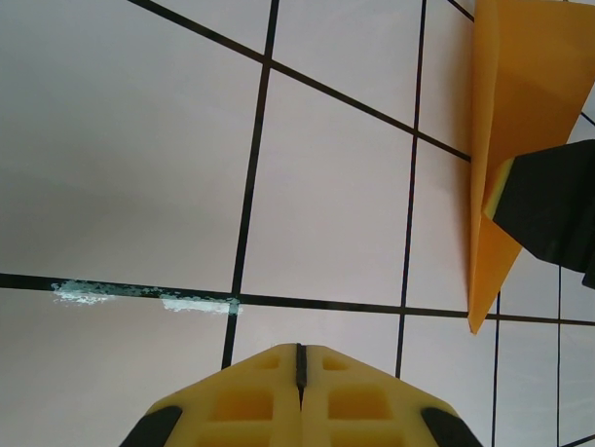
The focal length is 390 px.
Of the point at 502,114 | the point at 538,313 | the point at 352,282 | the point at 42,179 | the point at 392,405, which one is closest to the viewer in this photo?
the point at 392,405

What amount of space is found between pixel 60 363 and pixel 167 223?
0.177 feet

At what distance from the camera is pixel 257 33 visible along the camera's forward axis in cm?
16.2

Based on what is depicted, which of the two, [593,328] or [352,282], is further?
[593,328]

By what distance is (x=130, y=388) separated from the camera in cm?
12.6

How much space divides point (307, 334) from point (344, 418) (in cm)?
9.9

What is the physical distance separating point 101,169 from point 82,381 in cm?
6.7

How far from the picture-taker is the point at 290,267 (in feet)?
0.544

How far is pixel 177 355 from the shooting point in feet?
0.445

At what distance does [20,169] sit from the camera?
112mm

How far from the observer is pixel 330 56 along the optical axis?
0.186 meters

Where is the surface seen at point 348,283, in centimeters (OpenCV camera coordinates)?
(2.4, 2.9, 18.4)

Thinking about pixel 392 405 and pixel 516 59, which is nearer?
pixel 392 405

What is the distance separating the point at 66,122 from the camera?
0.120 metres

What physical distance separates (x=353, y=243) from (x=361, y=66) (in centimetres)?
9.1

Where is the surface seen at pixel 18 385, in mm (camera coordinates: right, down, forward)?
(-80, 46, 109)

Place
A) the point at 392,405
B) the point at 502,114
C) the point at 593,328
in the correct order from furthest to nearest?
the point at 593,328
the point at 502,114
the point at 392,405

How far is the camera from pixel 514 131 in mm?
247

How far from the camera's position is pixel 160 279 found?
0.134 metres

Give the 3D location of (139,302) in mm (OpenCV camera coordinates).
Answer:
(-53, 27, 129)

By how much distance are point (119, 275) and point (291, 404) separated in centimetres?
8.5

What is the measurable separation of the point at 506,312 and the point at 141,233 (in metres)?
0.250

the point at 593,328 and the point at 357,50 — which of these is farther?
the point at 593,328
